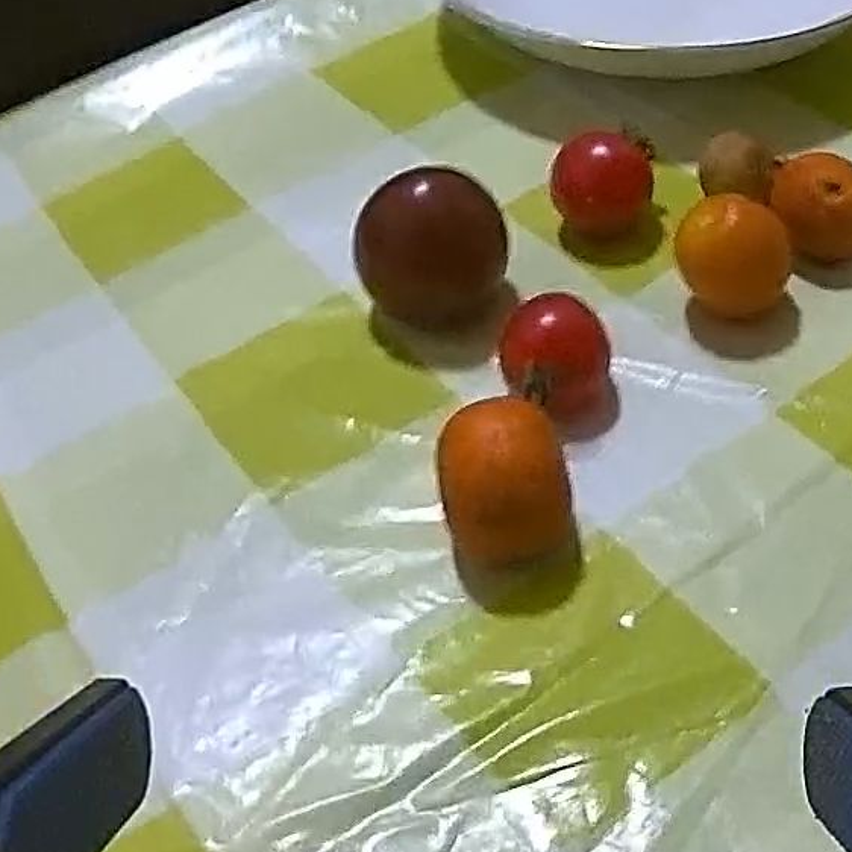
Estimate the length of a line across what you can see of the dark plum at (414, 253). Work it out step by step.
Real size ≈ 4.2 cm
Opposite edges: (352, 253), (510, 253)
Size in the image = 510 - 352 = 158 px
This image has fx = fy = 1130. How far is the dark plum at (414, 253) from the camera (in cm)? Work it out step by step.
Distance from the camera = focal length · real size / size in the image = 1130 · 4.2 / 158 = 30.0 cm
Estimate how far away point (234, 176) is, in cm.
37.2
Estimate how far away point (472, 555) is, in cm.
24.9
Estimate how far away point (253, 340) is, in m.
0.316
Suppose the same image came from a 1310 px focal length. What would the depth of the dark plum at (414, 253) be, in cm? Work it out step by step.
Distance from the camera = focal length · real size / size in the image = 1310 · 4.2 / 158 = 34.8 cm
